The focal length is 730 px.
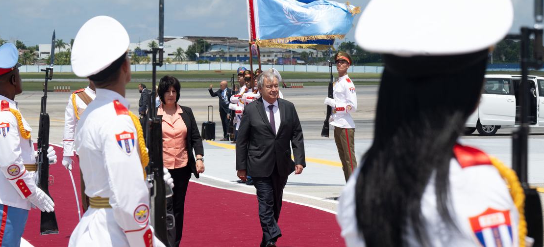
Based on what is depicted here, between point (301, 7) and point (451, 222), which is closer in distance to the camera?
point (451, 222)

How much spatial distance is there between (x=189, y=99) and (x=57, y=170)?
33434 mm

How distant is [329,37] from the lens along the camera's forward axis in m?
12.7

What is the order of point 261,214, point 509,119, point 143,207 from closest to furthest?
point 143,207
point 261,214
point 509,119

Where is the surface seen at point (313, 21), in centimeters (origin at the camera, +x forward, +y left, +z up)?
(1282, -73, 180)

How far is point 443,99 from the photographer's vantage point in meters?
1.70

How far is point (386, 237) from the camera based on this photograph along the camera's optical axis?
5.75 ft

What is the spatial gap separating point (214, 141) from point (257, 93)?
7.62 metres

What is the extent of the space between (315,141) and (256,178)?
12.7 metres

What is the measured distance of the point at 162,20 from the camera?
4386mm

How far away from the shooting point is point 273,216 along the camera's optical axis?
24.4 ft

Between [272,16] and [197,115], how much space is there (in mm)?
21219

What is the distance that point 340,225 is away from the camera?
194 centimetres

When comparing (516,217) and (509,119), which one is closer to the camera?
(516,217)

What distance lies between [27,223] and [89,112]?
6.13 metres

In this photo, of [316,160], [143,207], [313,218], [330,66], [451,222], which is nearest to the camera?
[451,222]

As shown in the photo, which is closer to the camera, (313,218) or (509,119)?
(313,218)

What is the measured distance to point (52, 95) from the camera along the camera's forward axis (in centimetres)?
5719

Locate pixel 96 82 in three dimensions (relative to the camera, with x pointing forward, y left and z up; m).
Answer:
(3.48, 0.84, 0.19)

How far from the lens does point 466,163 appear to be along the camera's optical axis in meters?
1.69

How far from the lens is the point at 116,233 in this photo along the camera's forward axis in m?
3.33

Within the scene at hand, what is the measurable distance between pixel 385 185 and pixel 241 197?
9604 mm

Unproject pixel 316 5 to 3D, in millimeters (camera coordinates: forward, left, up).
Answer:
(13013, -802, 2104)
